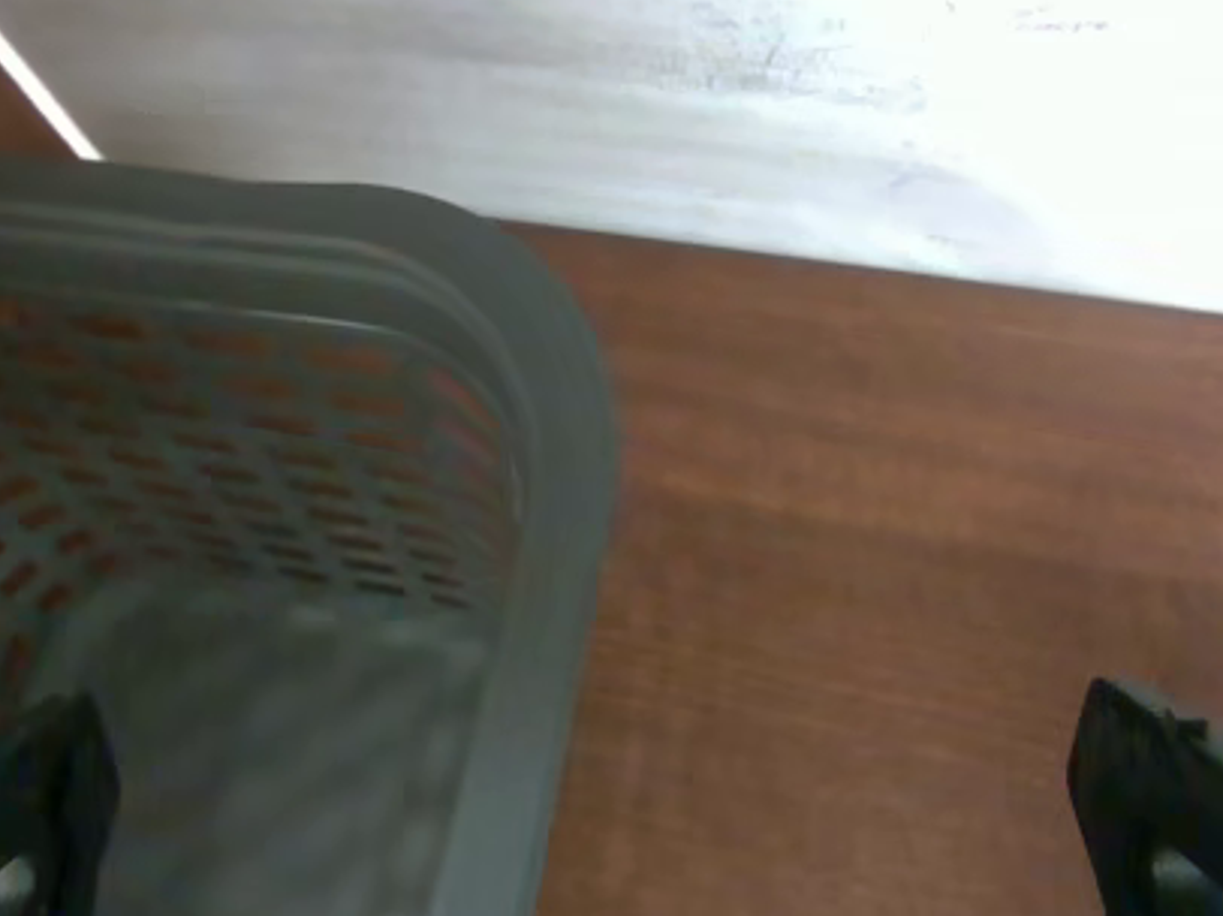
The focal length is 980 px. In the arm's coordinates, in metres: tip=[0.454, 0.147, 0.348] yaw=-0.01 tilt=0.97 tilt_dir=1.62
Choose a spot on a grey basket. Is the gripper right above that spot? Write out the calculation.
Grey basket: pixel (146, 435)
Where the gripper would land: (664, 896)
Offset right in the picture ≈ -0.167 m
Offset up in the picture ≈ 0.129 m
Picture right, in the arm's axes = (cos(yaw), sin(yaw)) = (cos(-0.01), sin(-0.01)) = (1.000, -0.010)
Picture up, in the arm's axes = (-sin(yaw), cos(yaw)) = (0.010, 1.000)
Move = offset right × picture right + offset up × picture up = -0.167 × (1.000, -0.010) + 0.129 × (0.010, 1.000) = (-0.166, 0.131) m
New position = tip + move = (0.454, 0.147) + (-0.166, 0.131) = (0.288, 0.278) m
Distance to move = √((-0.166)² + 0.131²) = 0.211 m
Lined up (within 0.02 m)? 0.211 ≥ 0.02, so no
